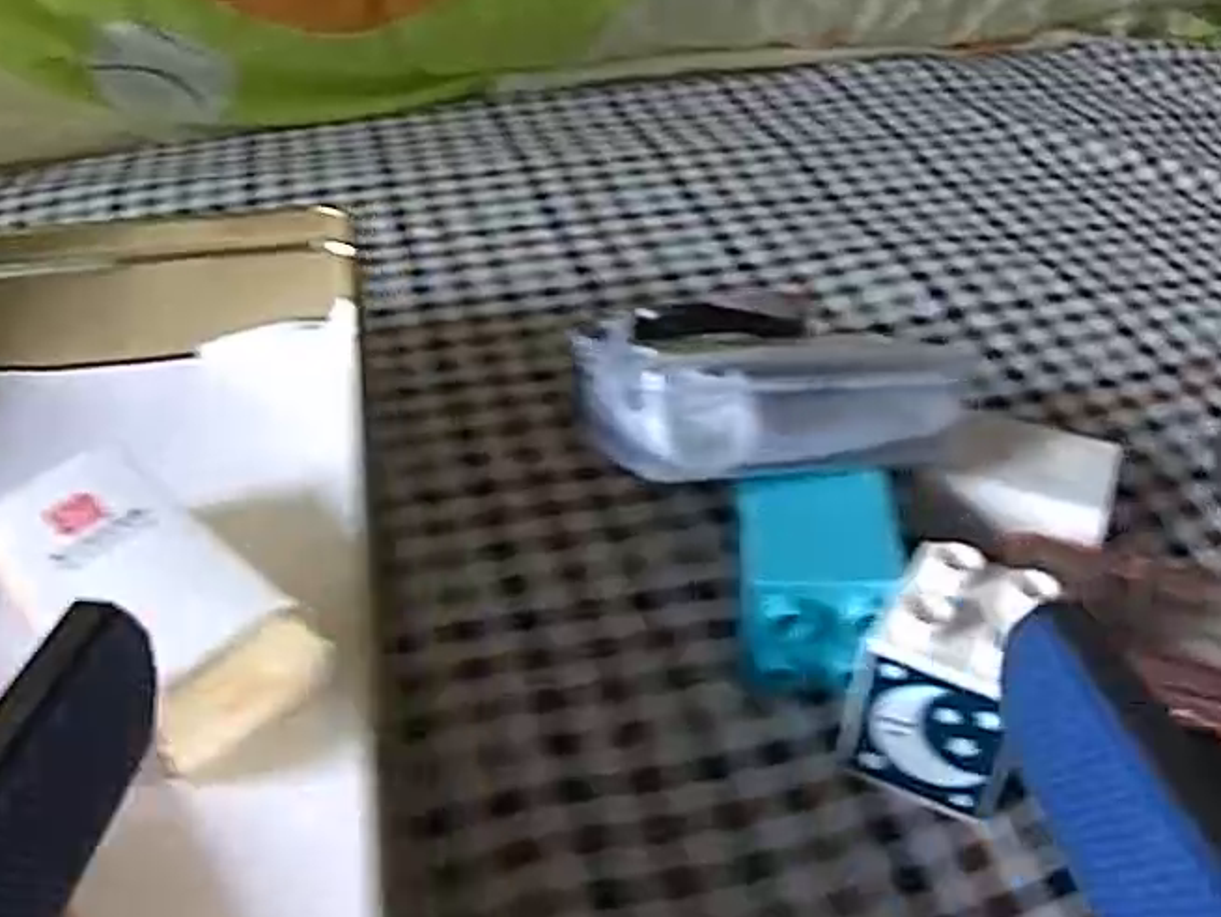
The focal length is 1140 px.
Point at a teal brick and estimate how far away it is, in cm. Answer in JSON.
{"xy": [811, 574], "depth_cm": 21.2}
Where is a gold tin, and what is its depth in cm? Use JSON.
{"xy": [81, 286], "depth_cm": 30.8}
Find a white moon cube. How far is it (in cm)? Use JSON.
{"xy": [936, 686], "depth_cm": 18.1}
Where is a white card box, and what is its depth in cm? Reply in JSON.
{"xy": [137, 574], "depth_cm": 20.8}
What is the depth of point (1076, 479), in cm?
24.9
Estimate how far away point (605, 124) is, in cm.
50.5
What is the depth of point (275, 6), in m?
0.448
